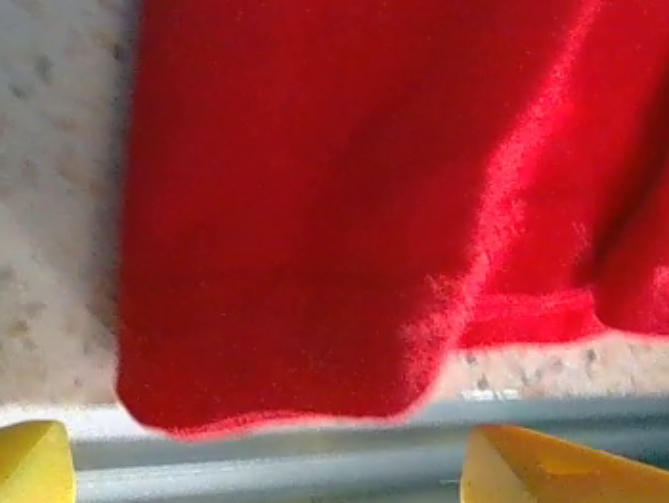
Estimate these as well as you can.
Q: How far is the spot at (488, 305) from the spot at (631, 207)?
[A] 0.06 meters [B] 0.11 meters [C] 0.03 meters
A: [C]
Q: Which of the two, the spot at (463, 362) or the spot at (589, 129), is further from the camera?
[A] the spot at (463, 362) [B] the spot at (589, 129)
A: [A]
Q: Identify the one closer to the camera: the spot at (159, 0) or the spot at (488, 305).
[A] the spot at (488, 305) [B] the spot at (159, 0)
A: [B]
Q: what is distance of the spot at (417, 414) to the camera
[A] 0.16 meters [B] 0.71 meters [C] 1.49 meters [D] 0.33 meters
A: [A]
